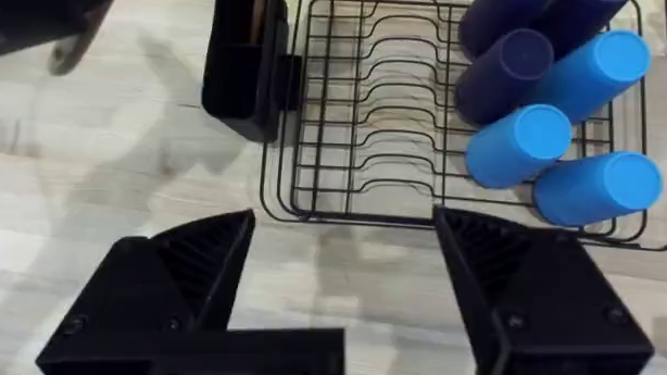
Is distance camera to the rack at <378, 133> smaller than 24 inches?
yes
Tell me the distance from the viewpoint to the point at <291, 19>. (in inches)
20.1 inches.
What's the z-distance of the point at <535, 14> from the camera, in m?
Approximately 0.385 meters.
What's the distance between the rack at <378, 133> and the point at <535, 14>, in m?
Best guess: 0.202 meters.
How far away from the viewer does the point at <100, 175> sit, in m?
Depth: 0.488 meters.
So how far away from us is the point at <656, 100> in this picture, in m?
0.477 meters.
